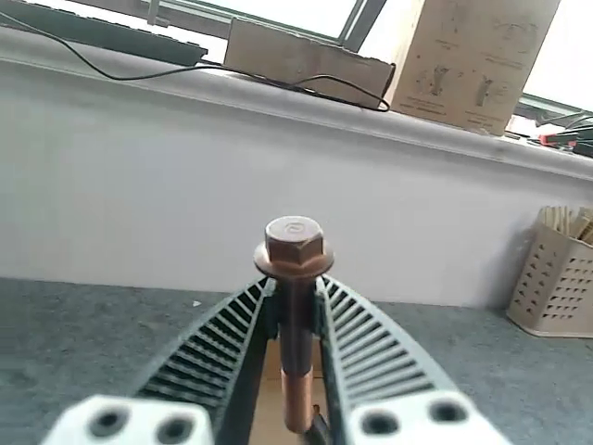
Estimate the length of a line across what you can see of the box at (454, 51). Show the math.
True span ≈ 18.5 cm
Edges: (398, 40), (530, 68)
Span in pixels = sqrt((530 - 398)^2 + (68 - 40)^2) = 135 px
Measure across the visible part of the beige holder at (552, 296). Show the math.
True span ≈ 15.7 cm
Edges: (545, 335), (579, 240)
Span in pixels = sqrt((579 - 545)^2 + (335 - 240)^2) = 101 px
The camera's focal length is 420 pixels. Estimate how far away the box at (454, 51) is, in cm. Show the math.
Depth = focal length * true span / span in pixels = 420 * 18.5 / 135 = 57.6 cm
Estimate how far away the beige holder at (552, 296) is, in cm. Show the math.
Depth = focal length * true span / span in pixels = 420 * 15.7 / 101 = 65.3 cm
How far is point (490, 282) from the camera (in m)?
0.67
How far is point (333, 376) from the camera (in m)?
0.09
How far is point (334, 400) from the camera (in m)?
0.09
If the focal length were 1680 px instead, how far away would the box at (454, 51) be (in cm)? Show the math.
Depth = focal length * true span / span in pixels = 1680 * 18.5 / 135 = 230.2 cm
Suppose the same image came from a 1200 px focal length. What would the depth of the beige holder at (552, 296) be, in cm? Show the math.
Depth = focal length * true span / span in pixels = 1200 * 15.7 / 101 = 186.5 cm
